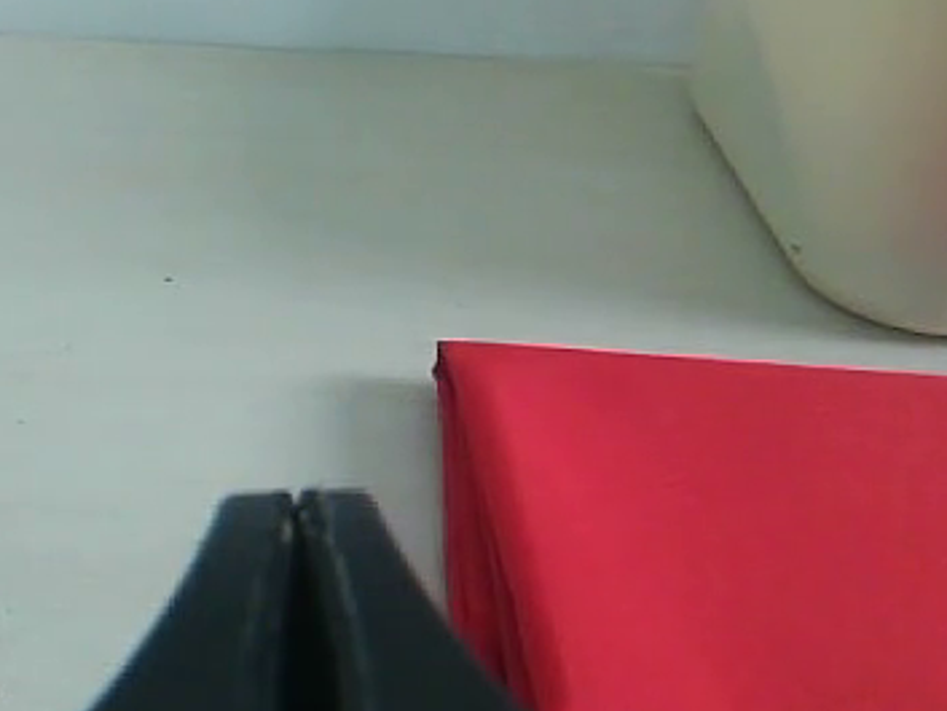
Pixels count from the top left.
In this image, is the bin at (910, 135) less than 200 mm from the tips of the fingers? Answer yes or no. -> no
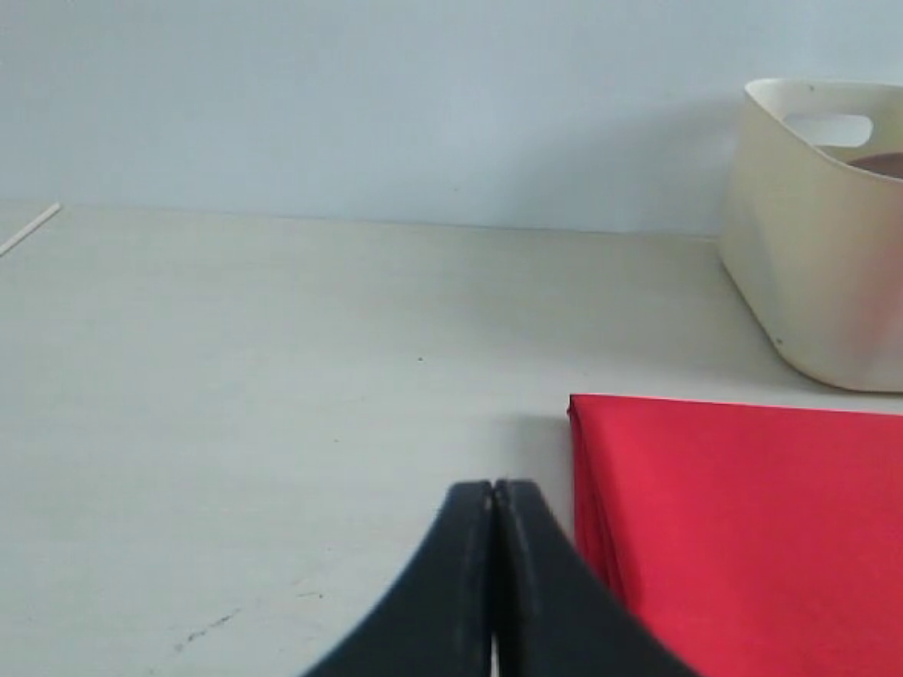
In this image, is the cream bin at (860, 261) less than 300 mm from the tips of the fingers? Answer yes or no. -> no
